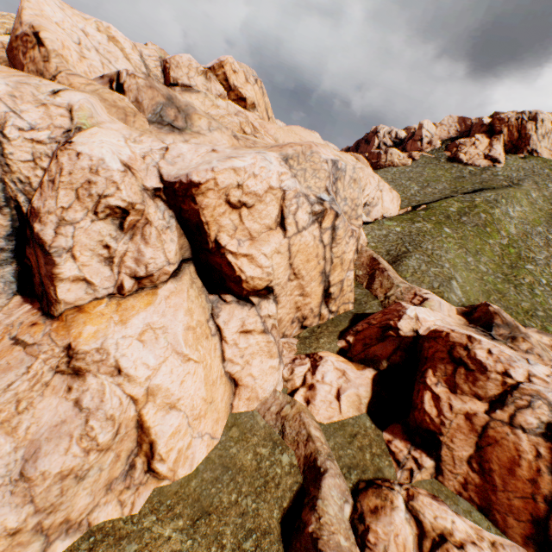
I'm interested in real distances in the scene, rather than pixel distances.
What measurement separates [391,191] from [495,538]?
148 ft

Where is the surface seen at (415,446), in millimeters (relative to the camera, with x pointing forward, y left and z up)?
(16422, -8288, -10135)

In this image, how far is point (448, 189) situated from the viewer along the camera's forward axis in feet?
206

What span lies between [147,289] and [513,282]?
4298 centimetres

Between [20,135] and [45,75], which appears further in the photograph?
[45,75]

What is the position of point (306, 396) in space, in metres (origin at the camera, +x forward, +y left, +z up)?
(19.17, -2.13, -8.36)

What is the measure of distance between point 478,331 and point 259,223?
858 inches

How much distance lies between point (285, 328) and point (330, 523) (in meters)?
13.1

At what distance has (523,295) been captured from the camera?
111ft

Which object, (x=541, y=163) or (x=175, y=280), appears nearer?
(x=175, y=280)

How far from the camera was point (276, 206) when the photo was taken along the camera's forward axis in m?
19.3

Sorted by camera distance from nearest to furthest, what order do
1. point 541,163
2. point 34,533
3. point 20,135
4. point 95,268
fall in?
point 34,533, point 95,268, point 20,135, point 541,163

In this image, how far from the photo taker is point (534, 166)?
6594 centimetres

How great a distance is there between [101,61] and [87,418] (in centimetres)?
3402

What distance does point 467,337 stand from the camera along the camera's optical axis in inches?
703

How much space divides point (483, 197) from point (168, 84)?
174 ft

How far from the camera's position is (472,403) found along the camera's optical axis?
52.4 ft

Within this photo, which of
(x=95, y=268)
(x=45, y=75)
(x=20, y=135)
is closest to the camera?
(x=95, y=268)

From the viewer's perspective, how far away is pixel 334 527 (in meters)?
12.4

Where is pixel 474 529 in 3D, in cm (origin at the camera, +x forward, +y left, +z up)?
(1338, -964, -1227)

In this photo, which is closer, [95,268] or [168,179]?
[95,268]

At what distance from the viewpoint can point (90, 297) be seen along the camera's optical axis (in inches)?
642

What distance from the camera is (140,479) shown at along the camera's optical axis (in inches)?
525
